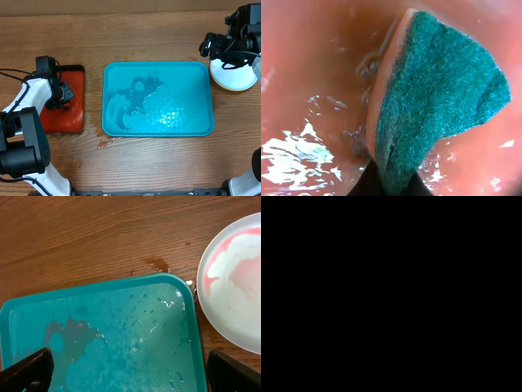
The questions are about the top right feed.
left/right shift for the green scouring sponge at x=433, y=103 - 0.017 m right
